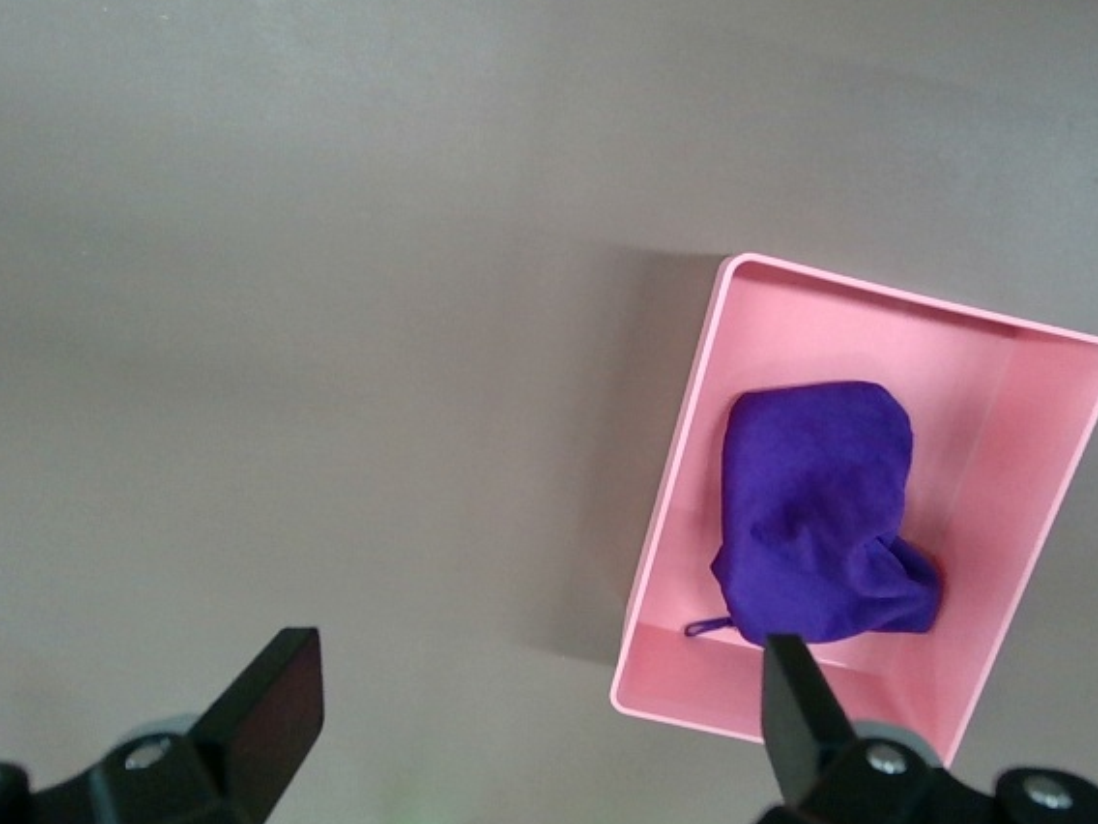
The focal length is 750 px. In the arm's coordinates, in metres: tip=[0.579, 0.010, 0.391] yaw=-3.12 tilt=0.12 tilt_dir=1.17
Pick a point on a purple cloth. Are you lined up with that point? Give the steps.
Purple cloth: at (812, 561)
Going straight down, the gripper lands at: (606, 338)
Error right in the picture ~ 0.153 m
Error up in the picture ~ -0.164 m
Picture right, in the arm's axes = (cos(yaw), sin(yaw)) = (cos(-3.12), sin(-3.12)) = (-1.000, -0.022)
Picture up, in the arm's axes = (-sin(yaw), cos(yaw)) = (0.022, -1.000)
Move = error right * picture right + error up * picture up = 0.153 * (-1.000, -0.022) + (-0.164) * (0.022, -1.000) = (-0.157, 0.161) m
Goal = tip + move = (0.579, 0.010) + (-0.157, 0.161) = (0.422, 0.171) m
Length of the move = sqrt((-0.157)**2 + 0.161**2) = 0.225 m
Lined up (within 0.02 m)? 0.225 >= 0.02, so no
